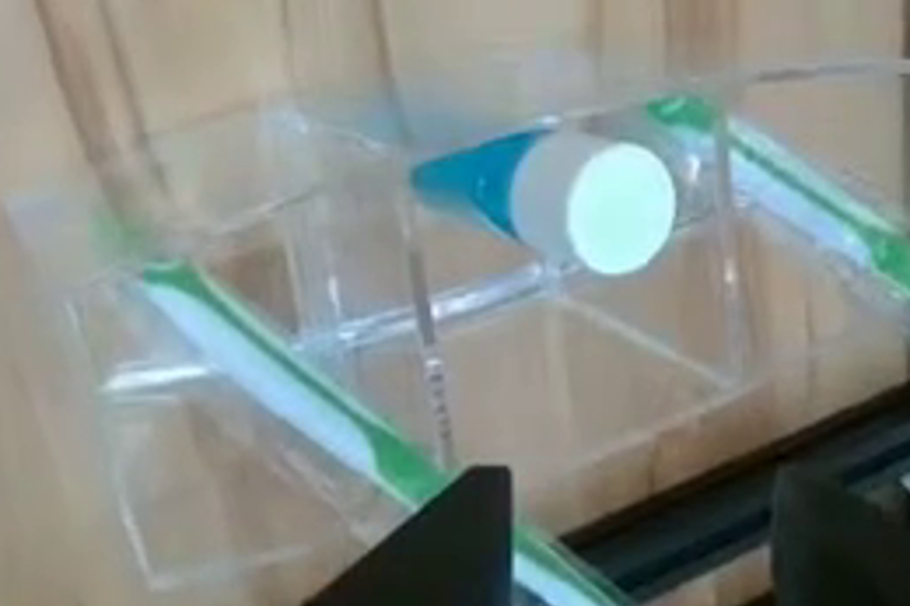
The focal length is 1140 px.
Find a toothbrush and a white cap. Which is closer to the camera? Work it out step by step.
Toothbrush: at (803, 197), depth ≈ 25.3 cm
White cap: at (593, 187), depth ≈ 19.1 cm
Depths: 19.1 < 25.3
Answer: white cap
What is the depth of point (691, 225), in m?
0.32
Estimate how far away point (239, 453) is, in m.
0.27
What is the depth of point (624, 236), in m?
0.20
